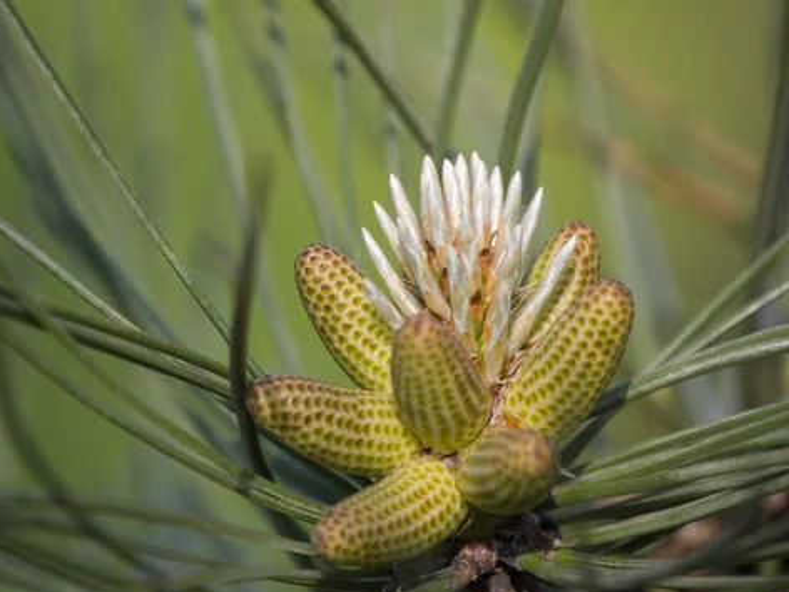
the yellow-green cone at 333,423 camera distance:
18.6 cm
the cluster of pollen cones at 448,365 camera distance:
18.3 cm
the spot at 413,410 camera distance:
18.6 cm
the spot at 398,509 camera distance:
18.1 cm
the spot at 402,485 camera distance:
18.4 cm
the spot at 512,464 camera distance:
17.9 cm
